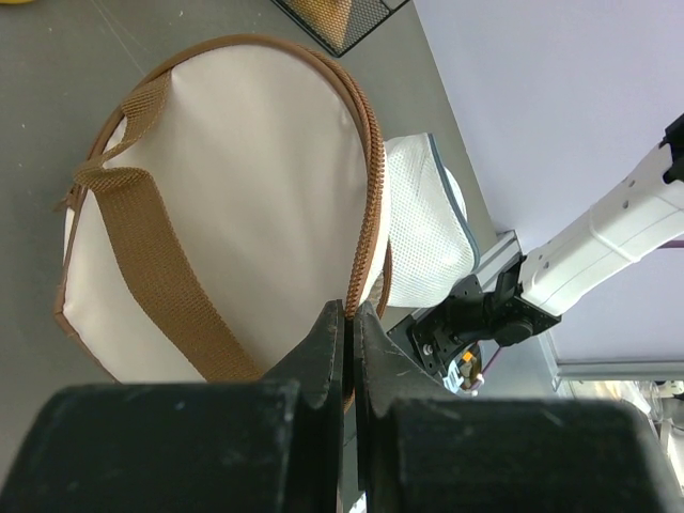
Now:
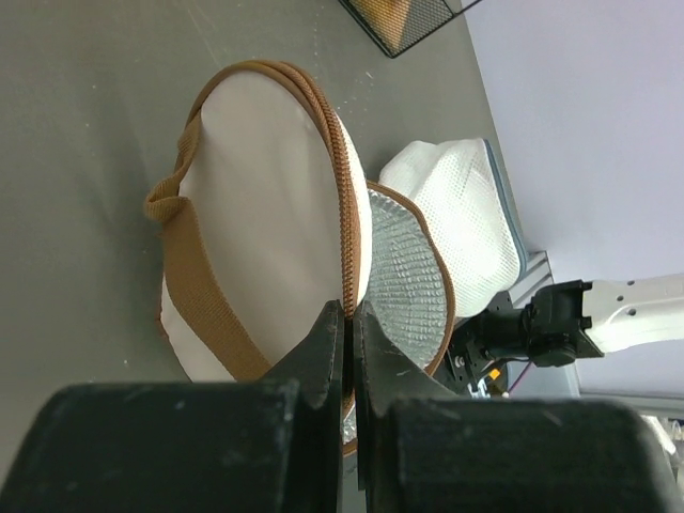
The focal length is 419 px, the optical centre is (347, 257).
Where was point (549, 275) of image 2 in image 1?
[519, 253]
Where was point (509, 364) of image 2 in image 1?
[481, 346]
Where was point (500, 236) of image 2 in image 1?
[451, 228]
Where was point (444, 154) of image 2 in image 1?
[390, 152]
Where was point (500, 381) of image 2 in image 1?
[473, 362]
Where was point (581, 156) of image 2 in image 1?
[538, 135]
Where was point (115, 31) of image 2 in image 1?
[41, 67]
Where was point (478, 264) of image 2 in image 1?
[433, 257]
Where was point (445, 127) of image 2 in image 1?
[399, 120]
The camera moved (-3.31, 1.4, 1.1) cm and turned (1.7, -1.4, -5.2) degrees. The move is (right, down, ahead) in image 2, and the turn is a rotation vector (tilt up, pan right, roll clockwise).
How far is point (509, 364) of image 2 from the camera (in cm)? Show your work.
In image 1: (481, 346)
Lens distortion: small
Corrected for the turn = (481, 346) rotated by (-1.7, 1.4, 5.2) degrees = (484, 372)
Disparity in x = 484 - 509 = -25 px
Pixels from centre = 484 - 347 = 137 px
Depth = (focal length * move right - pixels from centre * move ahead) / disparity = (419 * (-3.31) - 137 * 1.1) / (-25) = (-1386.89 - 150.7) / (-25) = -1537.59 / (-25) = 61.5 cm
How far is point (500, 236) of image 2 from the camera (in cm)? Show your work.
In image 1: (451, 228)
Lens distortion: small
Corrected for the turn = (451, 228) rotated by (-1.7, 1.4, 5.2) degrees = (463, 250)
Disparity in x = 463 - 500 = -37 px
Pixels from centre = 463 - 347 = 116 px
Depth = (focal length * move right - pixels from centre * move ahead) / disparity = (419 * (-3.31) - 116 * 1.1) / (-37) = (-1386.89 - 127.6) / (-37) = -1514.49 / (-37) = 40.9 cm
